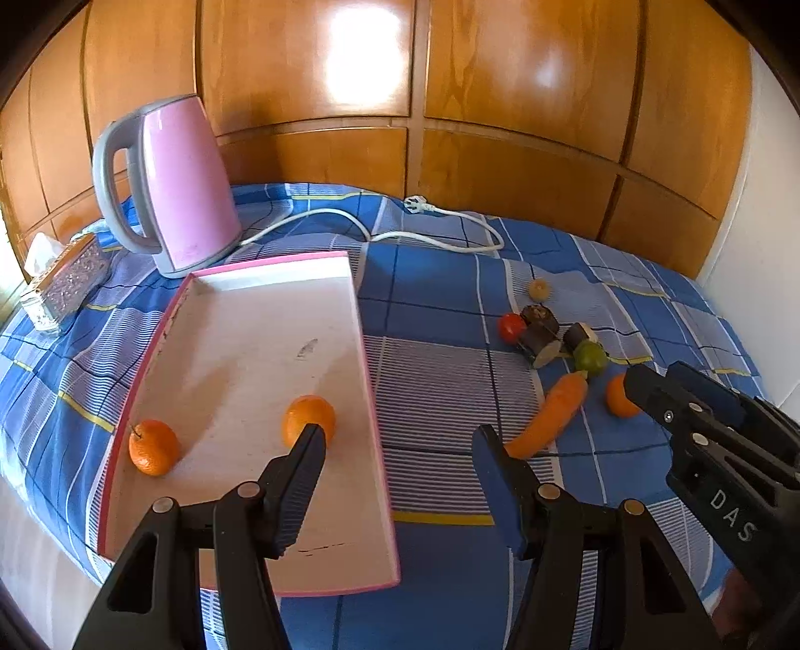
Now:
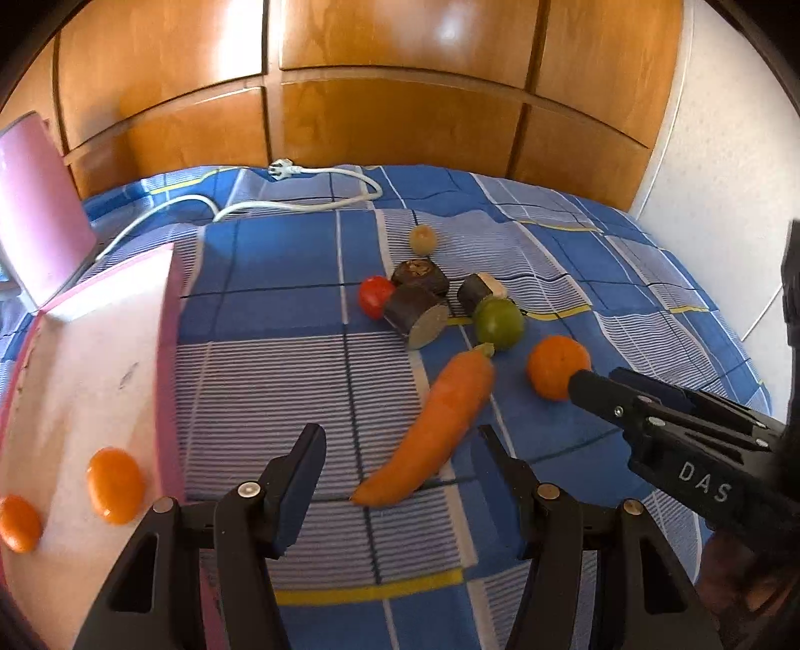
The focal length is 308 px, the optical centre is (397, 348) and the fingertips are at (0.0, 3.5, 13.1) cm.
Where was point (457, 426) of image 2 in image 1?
[564, 418]
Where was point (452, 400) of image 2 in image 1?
[564, 399]
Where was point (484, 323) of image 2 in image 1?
[581, 358]
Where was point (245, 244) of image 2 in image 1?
[402, 267]
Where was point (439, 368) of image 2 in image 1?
[553, 382]
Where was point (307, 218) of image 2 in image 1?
[451, 257]
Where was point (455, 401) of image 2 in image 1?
[565, 401]
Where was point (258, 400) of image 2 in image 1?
[427, 383]
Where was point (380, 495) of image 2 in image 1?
[516, 452]
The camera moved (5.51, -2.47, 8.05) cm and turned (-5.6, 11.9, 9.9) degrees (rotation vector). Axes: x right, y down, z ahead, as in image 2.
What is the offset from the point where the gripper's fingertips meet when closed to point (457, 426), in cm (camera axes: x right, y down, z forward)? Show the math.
Same point in image 1: (564, 418)
Lens distortion: large, but it has little effect on this depth
Corrected for the turn = (564, 418) rotated by (5.6, -11.9, -9.9) degrees = (493, 361)
Parallax in y = 361 - 426 = -65 px
Pixels from centre = 361 - 348 = 13 px
Depth = (focal length * move down - pixels from centre * move ahead) / parallax = (308 * (-2.47) - 13 * 8.05) / (-65) = (-760.76 - 104.65) / (-65) = -865.41 / (-65) = 13.3 cm
Right of the camera ≈ 2.7 cm
Down from the camera ≈ 3.5 cm
From the fingertips = (right, down, depth) - fingertips = (2.7, 3.5, 13.3) - (0.0, 3.5, 13.1) = (2.7, 0.0, 0.2) cm
Between the fingers? maybe
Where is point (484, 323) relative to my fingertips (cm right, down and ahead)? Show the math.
Same point in image 1: (581, 358)
Lens distortion: too large to triangulate
Estimated depth ≈ 18.8 cm
Right of the camera = (x - centre x) * depth / focal length = (484 - 397) * 18.8 / 308 = 5.3 cm
Down from the camera = (y - centre y) * depth / focal length = (323 - 348) * 18.8 / 308 = -1.5 cm
From the fingertips = (right, down, depth) - fingertips = (5.3, -1.5, 18.8) - (0.0, 3.5, 13.1) = (5.3, -5.0, 5.7) cm
Between the fingers? no
